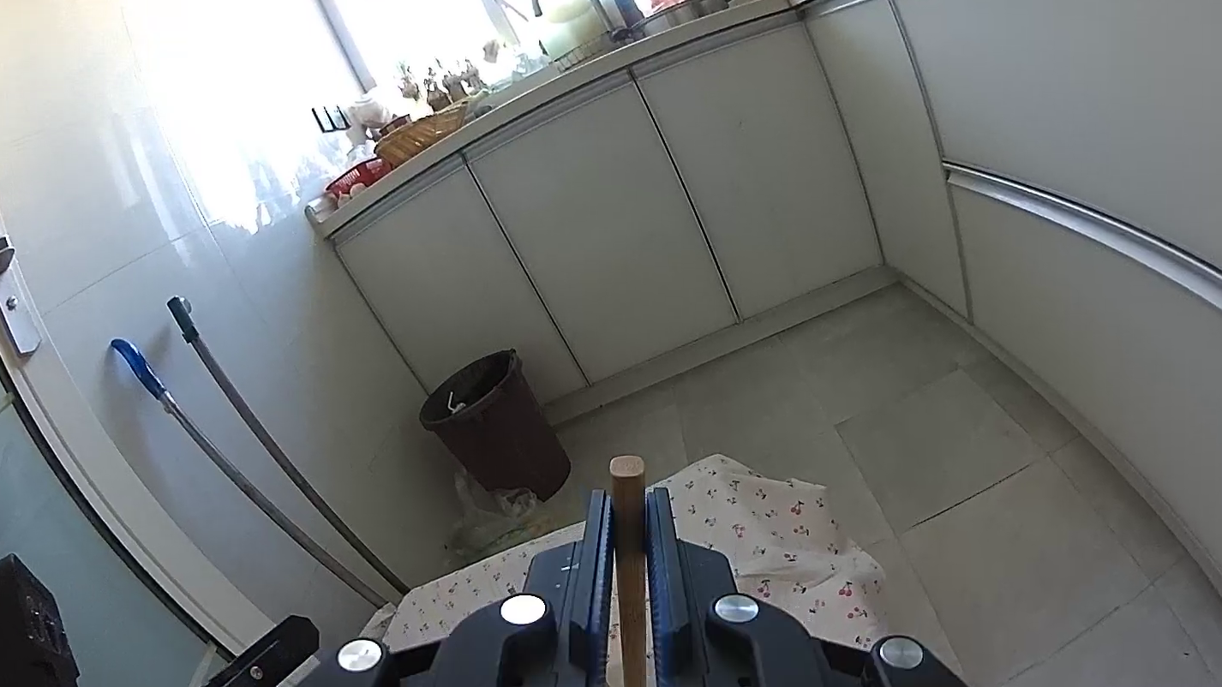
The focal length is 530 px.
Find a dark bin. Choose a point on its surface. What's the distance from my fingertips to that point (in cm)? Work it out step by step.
Where the fingertips would meet: at (635, 523), depth ≈ 12.9 cm
Dark bin: at (500, 435), depth ≈ 105.7 cm
Ahead = object depth - fingertip depth = 105.7 - 12.9 = 92.8 cm
Right of the fingertips ≈ -26.9 cm
Down from the fingertips ≈ 8.1 cm
Distance = √(ahead² + right² + down²) = √(92.8² + (-26.9)² + 8.1²) = 97.0 cm
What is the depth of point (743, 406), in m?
1.143
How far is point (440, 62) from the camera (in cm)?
141.6
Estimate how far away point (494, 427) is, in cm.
104.5
